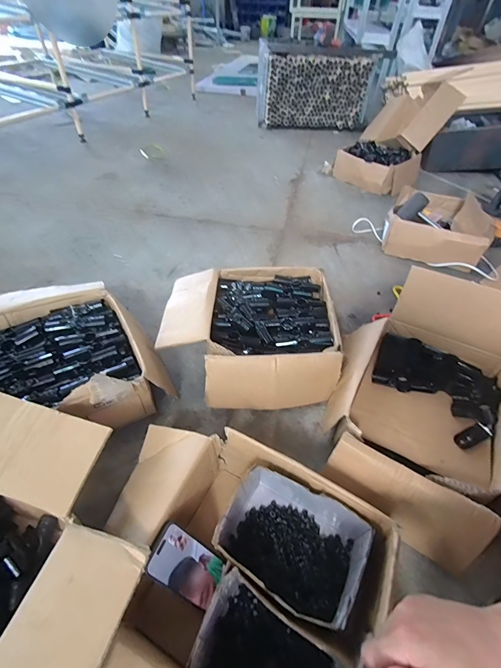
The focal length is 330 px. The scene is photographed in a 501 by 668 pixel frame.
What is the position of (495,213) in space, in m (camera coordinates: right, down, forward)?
(1.026, -0.507, 1.385)

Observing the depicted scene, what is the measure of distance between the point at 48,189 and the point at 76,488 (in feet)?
5.206

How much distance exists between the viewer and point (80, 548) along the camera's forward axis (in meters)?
0.449

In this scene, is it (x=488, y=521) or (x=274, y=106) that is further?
(x=274, y=106)

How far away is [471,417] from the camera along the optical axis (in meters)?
0.685

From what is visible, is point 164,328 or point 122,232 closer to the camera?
point 164,328

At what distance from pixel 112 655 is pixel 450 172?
2.307 meters

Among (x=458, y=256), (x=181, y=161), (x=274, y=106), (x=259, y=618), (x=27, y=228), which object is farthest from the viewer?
(x=274, y=106)

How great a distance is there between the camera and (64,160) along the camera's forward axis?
5.963 feet

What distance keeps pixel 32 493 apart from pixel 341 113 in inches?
109.10

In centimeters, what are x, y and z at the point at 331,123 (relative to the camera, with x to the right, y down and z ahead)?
(58.9, -152.6, 239.3)

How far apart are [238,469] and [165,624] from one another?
0.253 meters

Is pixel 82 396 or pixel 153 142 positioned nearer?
pixel 82 396

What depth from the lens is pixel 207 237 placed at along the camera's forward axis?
131.1cm

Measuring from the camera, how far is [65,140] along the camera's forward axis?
2007mm

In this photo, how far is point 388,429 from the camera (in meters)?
0.662

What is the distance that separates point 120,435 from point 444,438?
0.657 m

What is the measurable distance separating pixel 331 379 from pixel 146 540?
48.3 centimetres

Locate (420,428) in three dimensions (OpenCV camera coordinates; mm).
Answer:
(341, 191, 665)

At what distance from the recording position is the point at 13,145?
187.7 centimetres

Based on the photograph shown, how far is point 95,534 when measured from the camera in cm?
46.2

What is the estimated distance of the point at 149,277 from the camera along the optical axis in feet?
3.669

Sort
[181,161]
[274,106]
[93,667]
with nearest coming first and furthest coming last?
[93,667] < [181,161] < [274,106]
